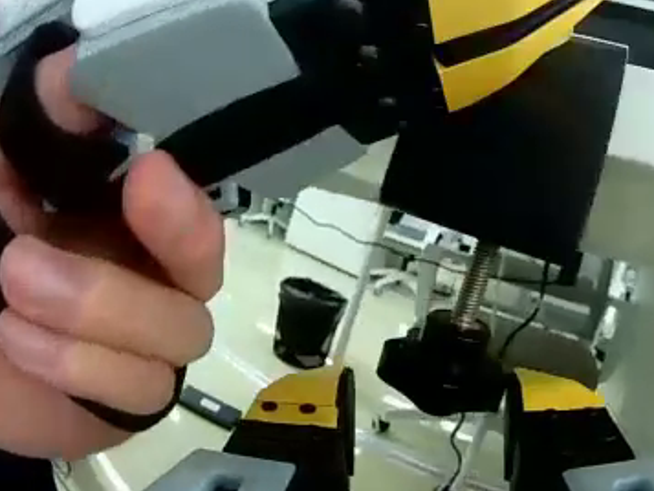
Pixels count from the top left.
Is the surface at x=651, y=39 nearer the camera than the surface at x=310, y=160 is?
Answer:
Nope.
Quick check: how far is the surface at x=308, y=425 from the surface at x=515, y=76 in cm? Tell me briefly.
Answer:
The surface at x=308, y=425 and the surface at x=515, y=76 are 9.2 centimetres apart.
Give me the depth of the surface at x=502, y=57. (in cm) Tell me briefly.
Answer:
In camera coordinates, the surface at x=502, y=57 has a depth of 6.3 centimetres.
